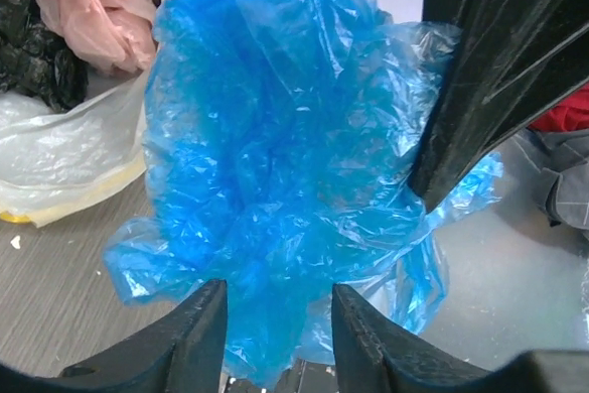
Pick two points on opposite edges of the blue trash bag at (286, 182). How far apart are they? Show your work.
Real size ~ 10.9 cm
Endpoints: (145, 151), (452, 219)
Size in pixels = sqrt((452 - 145)**2 + (219 - 151)**2) = 314 px
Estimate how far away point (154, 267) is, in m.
0.16
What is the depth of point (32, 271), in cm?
32.4
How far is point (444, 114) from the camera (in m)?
0.12
